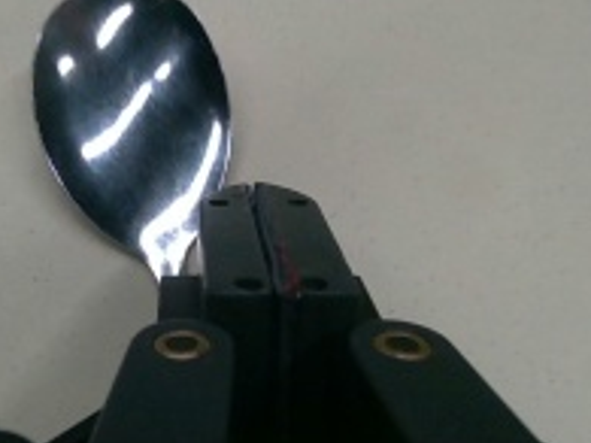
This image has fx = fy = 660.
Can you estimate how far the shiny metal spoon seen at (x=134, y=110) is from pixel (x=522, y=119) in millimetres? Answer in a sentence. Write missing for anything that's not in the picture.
From pixel (x=522, y=119) to the shiny metal spoon seen at (x=134, y=110) it is 83 millimeters.
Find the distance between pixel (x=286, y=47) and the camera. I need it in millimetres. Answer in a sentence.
The camera depth at pixel (x=286, y=47) is 144 millimeters.
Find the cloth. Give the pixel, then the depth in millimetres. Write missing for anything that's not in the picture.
missing
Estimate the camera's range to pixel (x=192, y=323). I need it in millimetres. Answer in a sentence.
Pixel (x=192, y=323) is at a depth of 75 millimeters.
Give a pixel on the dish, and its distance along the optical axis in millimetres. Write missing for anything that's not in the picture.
missing
